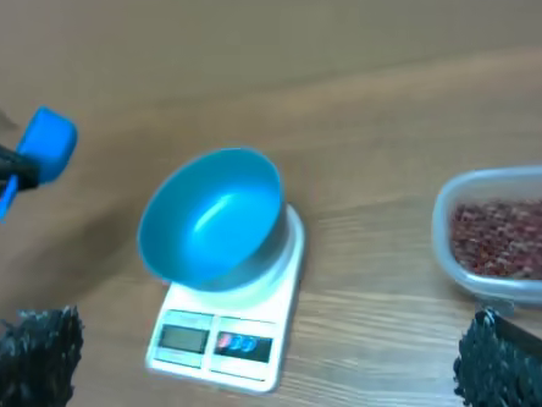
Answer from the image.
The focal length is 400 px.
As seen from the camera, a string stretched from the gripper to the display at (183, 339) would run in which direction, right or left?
Left.

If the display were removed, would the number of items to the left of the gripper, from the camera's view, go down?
Yes.

